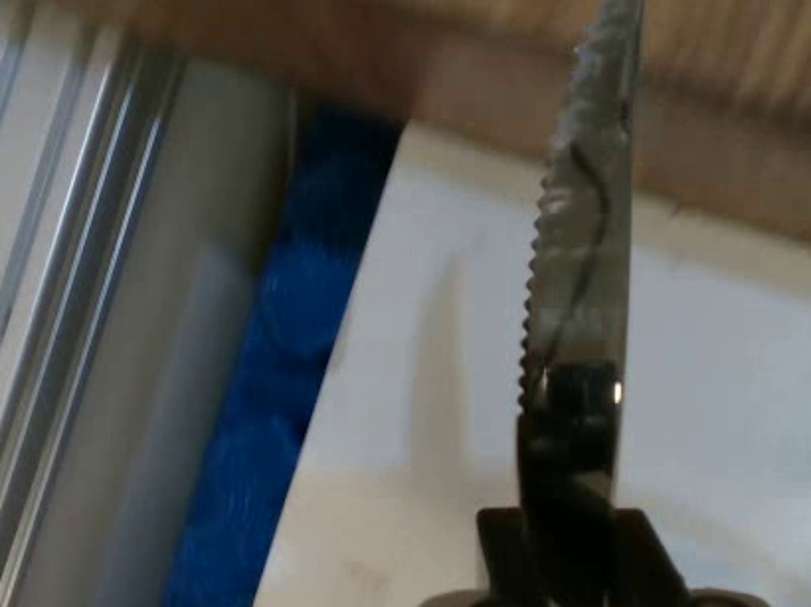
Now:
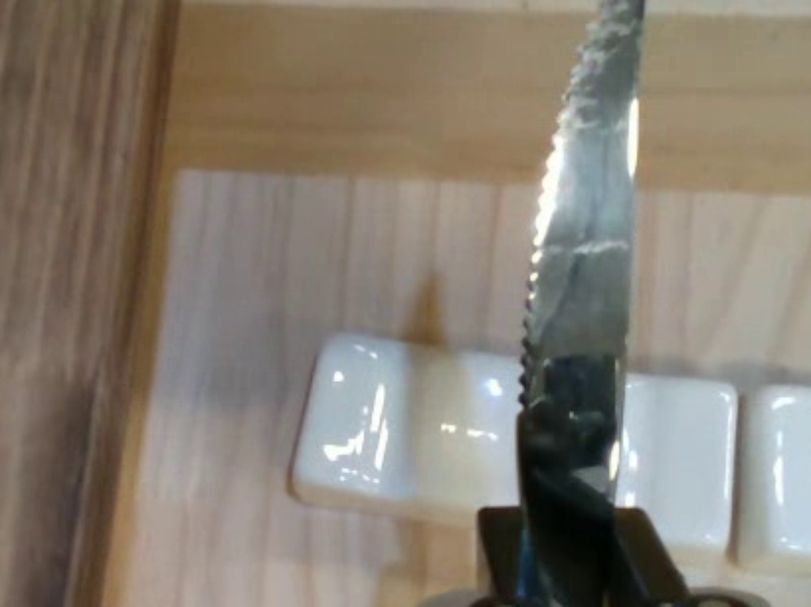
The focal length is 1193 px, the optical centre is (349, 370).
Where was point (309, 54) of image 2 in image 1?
out of view
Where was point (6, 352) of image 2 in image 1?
out of view
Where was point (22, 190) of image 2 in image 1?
out of view
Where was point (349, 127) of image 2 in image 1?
out of view
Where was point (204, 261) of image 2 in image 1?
out of view
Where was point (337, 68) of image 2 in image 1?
out of view
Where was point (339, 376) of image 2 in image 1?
out of view
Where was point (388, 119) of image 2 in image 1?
out of view
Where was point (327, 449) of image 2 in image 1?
out of view
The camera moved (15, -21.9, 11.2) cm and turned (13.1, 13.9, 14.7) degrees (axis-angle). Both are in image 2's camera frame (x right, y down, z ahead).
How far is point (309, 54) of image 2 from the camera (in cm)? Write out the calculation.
Match in image 1: out of view, so can't triangulate
Depth ≈ 26.6 cm
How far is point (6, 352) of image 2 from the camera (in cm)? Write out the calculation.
Match in image 1: out of view, so can't triangulate
Depth ≈ 21.3 cm
